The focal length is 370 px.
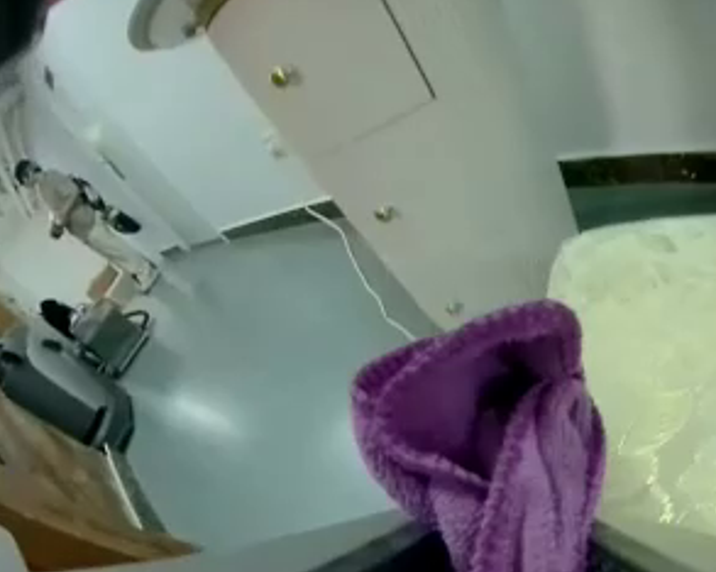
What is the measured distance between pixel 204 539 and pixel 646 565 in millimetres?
1380

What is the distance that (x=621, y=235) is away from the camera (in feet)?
0.578

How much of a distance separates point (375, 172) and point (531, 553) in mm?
489

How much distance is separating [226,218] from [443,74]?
2249 millimetres

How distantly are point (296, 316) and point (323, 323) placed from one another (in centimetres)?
18.5

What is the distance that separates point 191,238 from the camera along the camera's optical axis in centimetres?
318.0

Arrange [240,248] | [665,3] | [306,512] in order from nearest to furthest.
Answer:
[665,3] < [306,512] < [240,248]

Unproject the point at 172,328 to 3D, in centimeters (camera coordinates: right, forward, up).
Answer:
(-115.5, 236.9, -23.6)

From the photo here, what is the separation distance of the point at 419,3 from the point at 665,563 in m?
0.490

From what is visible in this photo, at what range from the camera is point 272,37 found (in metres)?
0.405

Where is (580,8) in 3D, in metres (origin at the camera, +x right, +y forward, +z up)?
(0.376, 0.562, 0.572)

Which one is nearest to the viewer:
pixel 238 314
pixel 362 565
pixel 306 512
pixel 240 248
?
pixel 362 565

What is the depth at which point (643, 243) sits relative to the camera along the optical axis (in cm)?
16.2

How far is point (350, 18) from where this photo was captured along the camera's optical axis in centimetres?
37.6

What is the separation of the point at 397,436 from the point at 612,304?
0.135m

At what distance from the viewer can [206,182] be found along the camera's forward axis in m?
2.196

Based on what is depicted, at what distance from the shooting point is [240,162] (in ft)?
5.996

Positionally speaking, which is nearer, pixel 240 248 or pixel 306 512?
pixel 306 512

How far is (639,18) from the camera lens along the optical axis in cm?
49.6

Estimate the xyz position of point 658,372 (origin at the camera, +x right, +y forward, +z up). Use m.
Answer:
(0.122, 0.115, -0.035)

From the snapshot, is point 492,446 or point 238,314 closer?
point 492,446

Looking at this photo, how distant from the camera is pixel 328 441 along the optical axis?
95.0cm
